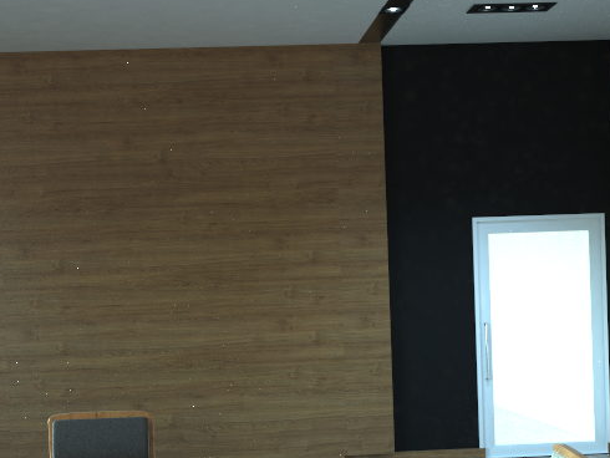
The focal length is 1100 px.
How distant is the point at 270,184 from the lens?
971 cm

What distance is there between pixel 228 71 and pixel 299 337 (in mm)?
2404

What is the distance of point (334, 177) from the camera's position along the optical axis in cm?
977

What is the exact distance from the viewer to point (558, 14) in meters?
9.19

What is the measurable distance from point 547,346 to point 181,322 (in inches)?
130

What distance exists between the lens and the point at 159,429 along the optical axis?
9.46m

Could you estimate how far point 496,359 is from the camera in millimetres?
9966

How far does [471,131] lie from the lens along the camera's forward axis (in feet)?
32.9

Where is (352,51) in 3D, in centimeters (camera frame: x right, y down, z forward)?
(41, -154, 986)

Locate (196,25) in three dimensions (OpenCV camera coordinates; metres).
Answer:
(-0.88, -1.62, 8.94)

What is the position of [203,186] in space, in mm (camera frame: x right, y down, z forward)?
(-886, -371, 9632)

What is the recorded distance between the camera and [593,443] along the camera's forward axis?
999 centimetres

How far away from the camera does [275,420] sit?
9578 mm

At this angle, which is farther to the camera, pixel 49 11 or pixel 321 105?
pixel 321 105

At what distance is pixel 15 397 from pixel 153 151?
2451 mm

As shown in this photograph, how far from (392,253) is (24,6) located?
3814 mm

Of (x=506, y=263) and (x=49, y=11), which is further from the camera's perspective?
(x=506, y=263)

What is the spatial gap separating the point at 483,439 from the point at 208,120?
3750 mm

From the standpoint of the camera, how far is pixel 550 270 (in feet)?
33.0

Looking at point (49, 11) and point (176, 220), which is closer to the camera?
point (49, 11)

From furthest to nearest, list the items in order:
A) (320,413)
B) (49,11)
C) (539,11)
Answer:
(320,413)
(539,11)
(49,11)

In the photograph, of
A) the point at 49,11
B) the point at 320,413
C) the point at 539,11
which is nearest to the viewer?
the point at 49,11

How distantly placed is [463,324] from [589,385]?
1283 millimetres
